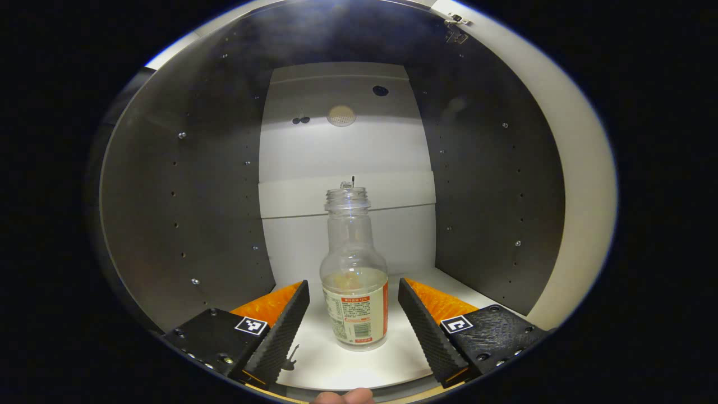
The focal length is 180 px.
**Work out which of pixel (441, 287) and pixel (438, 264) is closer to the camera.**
pixel (441, 287)

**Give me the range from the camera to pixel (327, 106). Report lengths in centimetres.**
31.4 cm

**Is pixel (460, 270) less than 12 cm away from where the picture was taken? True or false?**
false

